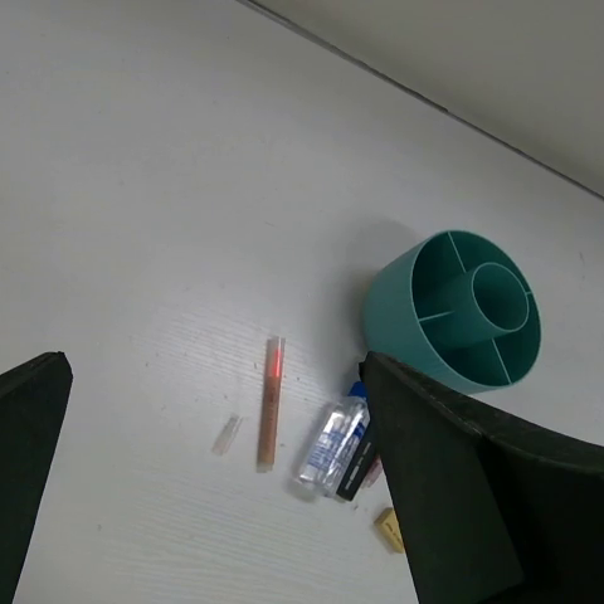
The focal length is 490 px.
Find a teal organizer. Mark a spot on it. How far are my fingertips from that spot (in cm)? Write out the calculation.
Where the fingertips would meet: pixel (215, 362), depth ≈ 14.9 cm
Teal organizer: pixel (451, 311), depth ≈ 42.0 cm
Ahead = object depth - fingertip depth = 42.0 - 14.9 = 27.1 cm
Right of the fingertips ≈ 19.1 cm
Down from the fingertips ≈ -1.4 cm
Straight-line distance = √(ahead² + right² + down²) = √(27.1² + 19.1² + (-1.4)²) = 33.2 cm
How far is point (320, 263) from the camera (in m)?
0.50
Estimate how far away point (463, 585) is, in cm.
8.8
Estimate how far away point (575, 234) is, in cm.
66.6
